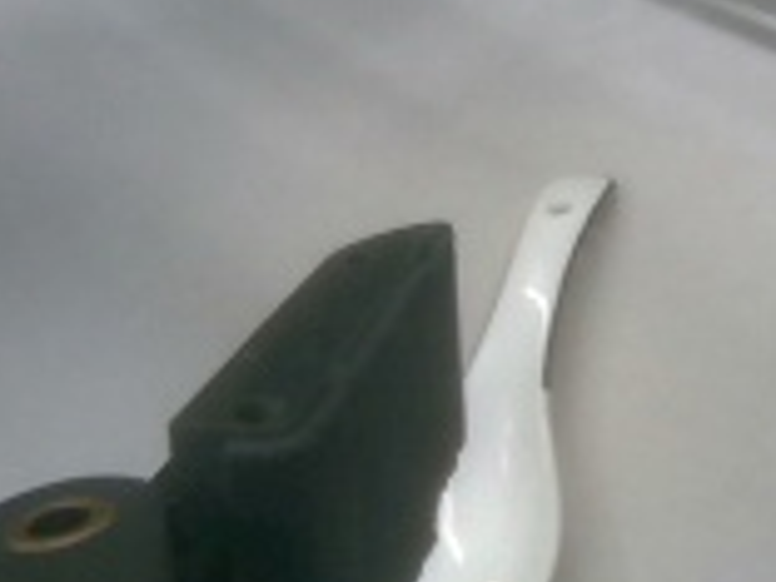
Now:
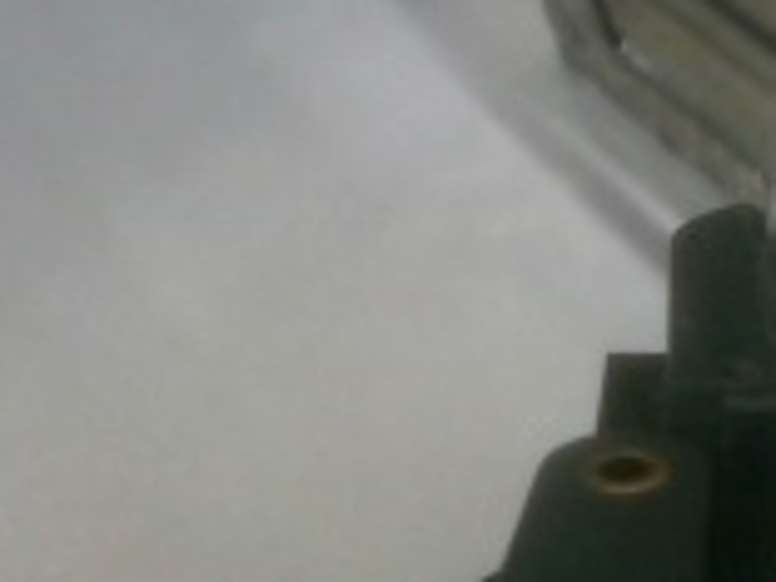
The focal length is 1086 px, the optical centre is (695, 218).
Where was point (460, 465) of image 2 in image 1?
[627, 180]
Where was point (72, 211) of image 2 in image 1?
[266, 88]
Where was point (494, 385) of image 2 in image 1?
[647, 130]
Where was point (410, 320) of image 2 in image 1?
[567, 106]
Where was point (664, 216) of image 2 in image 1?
[766, 17]
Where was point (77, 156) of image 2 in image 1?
[265, 57]
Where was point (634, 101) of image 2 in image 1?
out of view
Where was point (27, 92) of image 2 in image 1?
[216, 27]
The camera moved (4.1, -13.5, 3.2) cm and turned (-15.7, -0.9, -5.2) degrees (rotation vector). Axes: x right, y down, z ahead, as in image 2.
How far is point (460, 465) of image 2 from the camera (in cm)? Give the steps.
In image 1: (627, 180)
Lens distortion: small
With the camera's turn undone = (627, 180) rotated by (15.7, 0.9, 5.2) degrees = (659, -134)
Disparity in y = -134 - 465 = -599 px
Pixels from centre = -134 - 218 = -352 px
Depth = (focal length * move down - pixels from centre * move ahead) / disparity = (1086 * (-13.5) - (-352) * 3.2) / (-599) = (-14661 - (-1126.4)) / (-599) = -13534.6 / (-599) = 22.6 cm
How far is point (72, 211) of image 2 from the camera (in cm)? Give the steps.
In image 1: (266, 88)
Lens distortion: small
With the camera's turn undone = (266, 88) rotated by (15.7, 0.9, 5.2) degrees = (281, -272)
Disparity in y = -272 - 211 = -483 px
Pixels from centre = -272 - 218 = -490 px
Depth = (focal length * move down - pixels from centre * move ahead) / disparity = (1086 * (-13.5) - (-490) * 3.2) / (-483) = (-14661 - (-1568)) / (-483) = -13093 / (-483) = 27.1 cm
